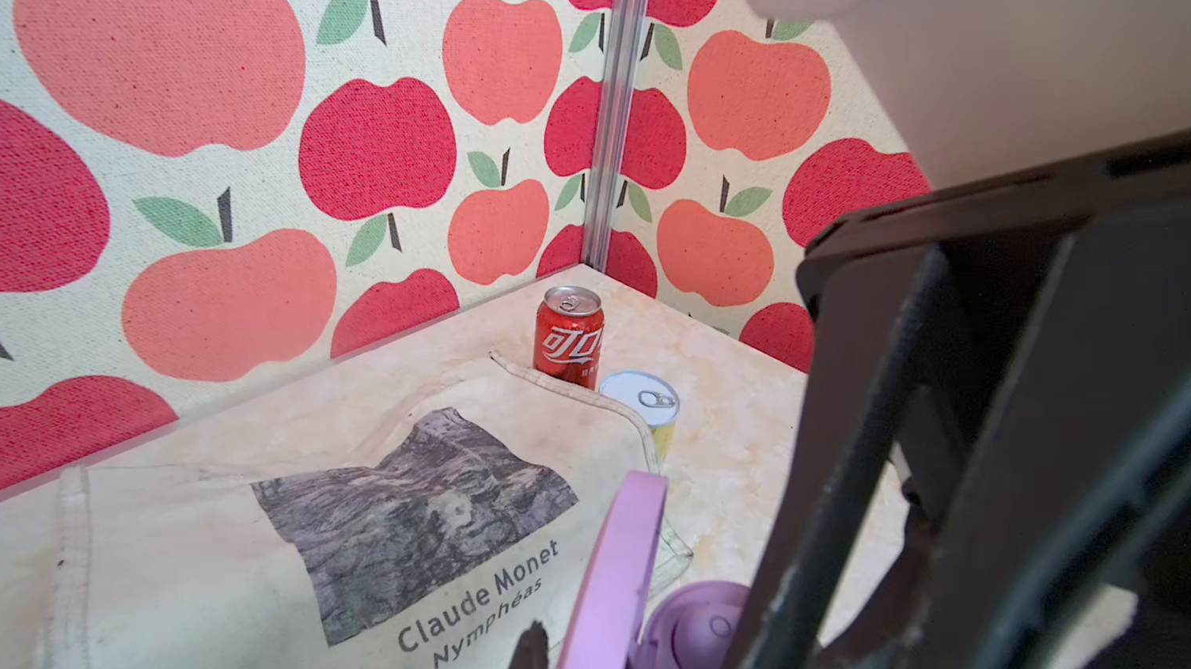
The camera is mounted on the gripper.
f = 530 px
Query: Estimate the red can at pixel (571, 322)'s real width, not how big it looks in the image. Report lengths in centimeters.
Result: About 6.1 cm.
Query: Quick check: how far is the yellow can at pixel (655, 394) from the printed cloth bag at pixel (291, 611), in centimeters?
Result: About 32.6 cm.
